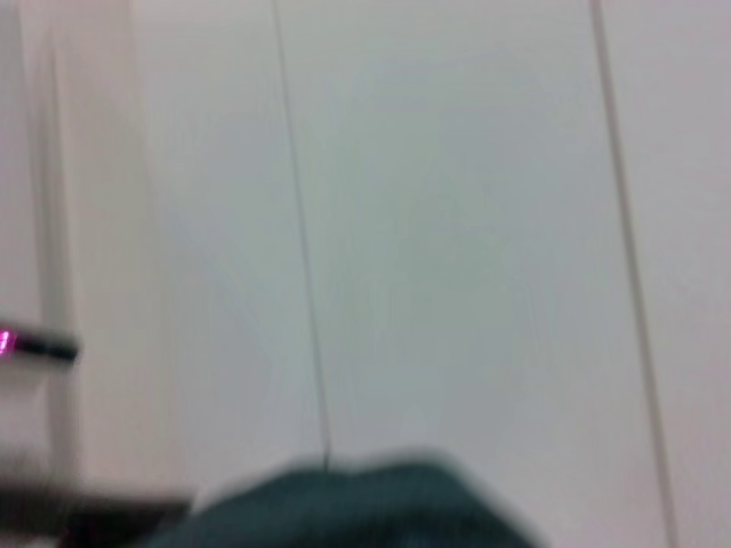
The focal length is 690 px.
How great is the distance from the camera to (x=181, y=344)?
97.6cm

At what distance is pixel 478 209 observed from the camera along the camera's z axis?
60.1cm

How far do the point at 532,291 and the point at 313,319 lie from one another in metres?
0.284

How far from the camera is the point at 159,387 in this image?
1.022 m

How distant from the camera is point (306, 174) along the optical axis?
30.24 inches

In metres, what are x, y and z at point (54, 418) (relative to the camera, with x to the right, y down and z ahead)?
(-0.584, 0.260, 1.280)

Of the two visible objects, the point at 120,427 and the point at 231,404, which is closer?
the point at 231,404

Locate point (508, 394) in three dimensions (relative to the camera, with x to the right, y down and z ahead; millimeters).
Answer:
(114, 100, 585)

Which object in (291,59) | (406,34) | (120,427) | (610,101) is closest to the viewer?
(610,101)

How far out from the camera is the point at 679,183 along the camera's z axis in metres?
0.479

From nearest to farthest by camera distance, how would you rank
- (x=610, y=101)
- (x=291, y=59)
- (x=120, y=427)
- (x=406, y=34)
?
(x=610, y=101), (x=406, y=34), (x=291, y=59), (x=120, y=427)

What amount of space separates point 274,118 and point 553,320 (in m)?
0.423

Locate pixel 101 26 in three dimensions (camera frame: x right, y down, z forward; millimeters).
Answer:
(-437, -402, 1122)

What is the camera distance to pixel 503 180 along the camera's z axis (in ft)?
1.907

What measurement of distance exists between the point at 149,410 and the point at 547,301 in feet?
2.325

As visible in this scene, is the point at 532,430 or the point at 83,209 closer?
the point at 532,430

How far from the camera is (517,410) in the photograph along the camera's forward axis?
57.9 cm

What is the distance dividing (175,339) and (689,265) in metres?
0.719

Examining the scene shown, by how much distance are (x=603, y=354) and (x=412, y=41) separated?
33.3cm

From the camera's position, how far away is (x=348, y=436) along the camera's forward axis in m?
0.728

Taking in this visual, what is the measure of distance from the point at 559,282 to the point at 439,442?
7.68 inches

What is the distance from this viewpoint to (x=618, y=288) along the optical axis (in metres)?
0.513

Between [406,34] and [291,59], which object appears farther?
[291,59]
